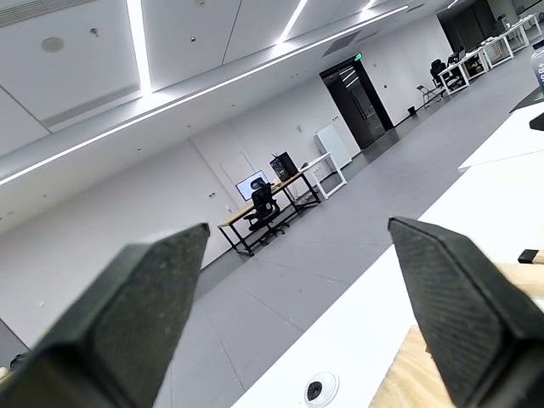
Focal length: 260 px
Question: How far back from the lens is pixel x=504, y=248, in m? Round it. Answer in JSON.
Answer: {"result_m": 0.37}

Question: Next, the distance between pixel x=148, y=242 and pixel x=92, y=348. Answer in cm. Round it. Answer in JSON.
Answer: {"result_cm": 3}

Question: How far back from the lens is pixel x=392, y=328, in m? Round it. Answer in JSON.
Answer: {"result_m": 0.37}

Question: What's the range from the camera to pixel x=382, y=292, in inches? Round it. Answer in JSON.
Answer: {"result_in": 17}

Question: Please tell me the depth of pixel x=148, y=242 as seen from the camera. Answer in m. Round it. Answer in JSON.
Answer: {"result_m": 0.07}

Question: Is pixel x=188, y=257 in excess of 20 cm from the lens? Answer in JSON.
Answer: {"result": false}

